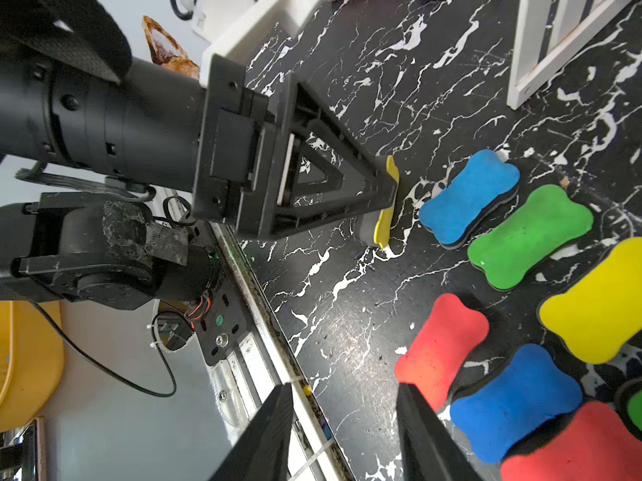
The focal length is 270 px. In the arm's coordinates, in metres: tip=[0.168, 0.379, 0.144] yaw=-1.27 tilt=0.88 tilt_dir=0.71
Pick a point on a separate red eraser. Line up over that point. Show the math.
Separate red eraser: pixel (454, 329)
Going straight down, the gripper lands at: (416, 369)
Offset right in the image ≈ 0.029 m
Offset up in the image ≈ 0.025 m
Image right, in the arm's axes = (cos(yaw), sin(yaw)) = (cos(-1.27), sin(-1.27)) = (0.296, -0.955)
Image up, in the arm's axes = (-sin(yaw), cos(yaw)) = (0.955, 0.296)
Move = offset right * image right + offset up * image up = 0.029 * (0.296, -0.955) + 0.025 * (0.955, 0.296) = (0.032, -0.020) m
Target = tip + move = (0.168, 0.379) + (0.032, -0.020) = (0.200, 0.359) m
Distance to move = sqrt(0.032^2 + (-0.020)^2) = 0.038 m
Lined up before moving (within 0.02 m)? 0.038 >= 0.02, so no
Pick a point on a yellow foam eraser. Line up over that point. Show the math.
Yellow foam eraser: pixel (639, 283)
Going straight down, the gripper lands at: (416, 369)
Offset right in the image ≈ 0.126 m
Offset up in the image ≈ 0.047 m
Image right, in the arm's axes = (cos(yaw), sin(yaw)) = (cos(-1.27), sin(-1.27)) = (0.296, -0.955)
Image up, in the arm's axes = (-sin(yaw), cos(yaw)) = (0.955, 0.296)
Move = offset right * image right + offset up * image up = 0.126 * (0.296, -0.955) + 0.047 * (0.955, 0.296) = (0.082, -0.106) m
Target = tip + move = (0.168, 0.379) + (0.082, -0.106) = (0.250, 0.273) m
Distance to move = sqrt(0.082^2 + (-0.106)^2) = 0.134 m
Lined up before moving (within 0.02 m)? 0.134 >= 0.02, so no
